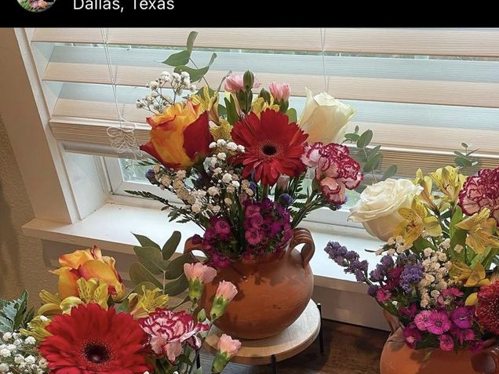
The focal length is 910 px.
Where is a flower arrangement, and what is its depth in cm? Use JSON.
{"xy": [246, 157], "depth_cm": 92.9}
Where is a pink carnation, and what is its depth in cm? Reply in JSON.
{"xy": [496, 194], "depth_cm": 89.5}
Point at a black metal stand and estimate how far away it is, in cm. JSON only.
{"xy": [275, 360], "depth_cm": 109.0}
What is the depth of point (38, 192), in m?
1.38
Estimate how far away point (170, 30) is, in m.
1.16
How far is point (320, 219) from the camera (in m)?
1.32
